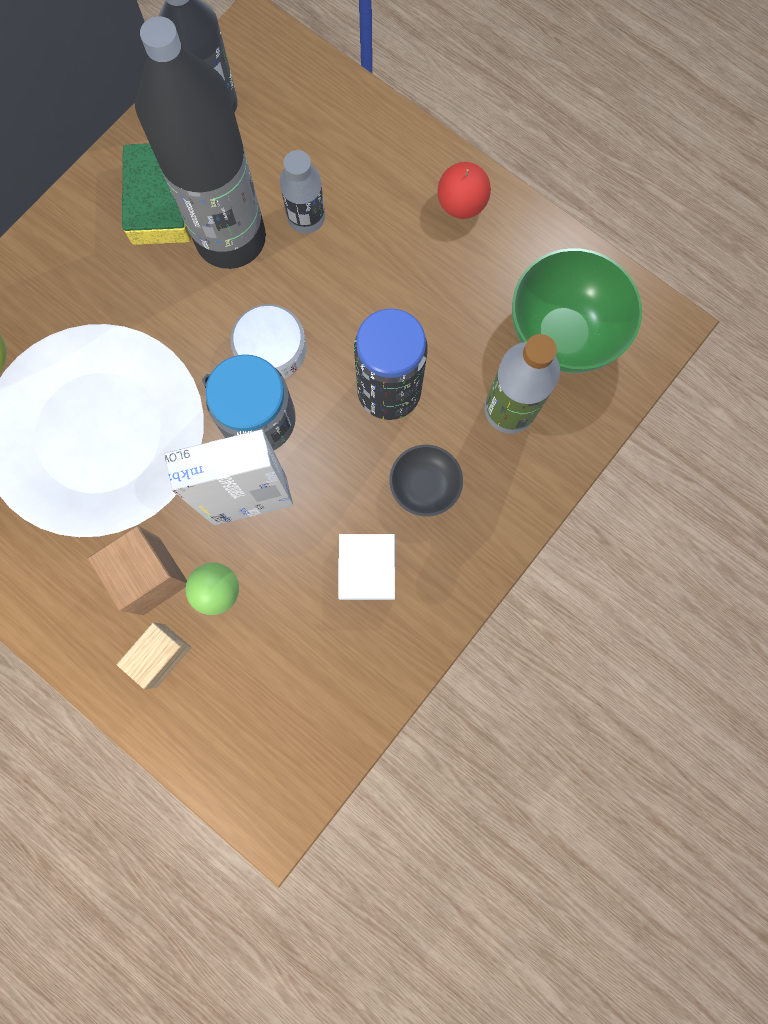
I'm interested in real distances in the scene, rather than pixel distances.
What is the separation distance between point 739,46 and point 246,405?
1915 millimetres

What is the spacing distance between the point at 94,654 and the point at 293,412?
34.7cm

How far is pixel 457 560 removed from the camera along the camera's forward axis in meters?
0.87

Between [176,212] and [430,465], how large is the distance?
424 mm

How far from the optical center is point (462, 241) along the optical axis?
942 mm

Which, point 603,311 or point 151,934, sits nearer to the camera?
point 603,311

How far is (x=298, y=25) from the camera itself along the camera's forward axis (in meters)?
1.00

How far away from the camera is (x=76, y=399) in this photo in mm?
897

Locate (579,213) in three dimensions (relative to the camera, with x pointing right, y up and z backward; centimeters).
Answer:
(47.9, 73.1, -187.7)

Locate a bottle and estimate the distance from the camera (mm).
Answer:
(198, 148), 718 mm

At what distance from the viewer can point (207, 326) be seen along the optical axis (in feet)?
3.02

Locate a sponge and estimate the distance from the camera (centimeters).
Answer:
(148,200), 90.9 centimeters

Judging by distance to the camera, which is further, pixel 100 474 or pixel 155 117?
pixel 100 474

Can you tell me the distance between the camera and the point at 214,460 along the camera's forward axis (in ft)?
2.29

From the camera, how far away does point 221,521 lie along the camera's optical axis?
0.86 m

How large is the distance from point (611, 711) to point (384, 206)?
3.859 feet

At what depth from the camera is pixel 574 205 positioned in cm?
188.1

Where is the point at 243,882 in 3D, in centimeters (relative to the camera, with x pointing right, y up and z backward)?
(-29.0, -76.4, -158.2)
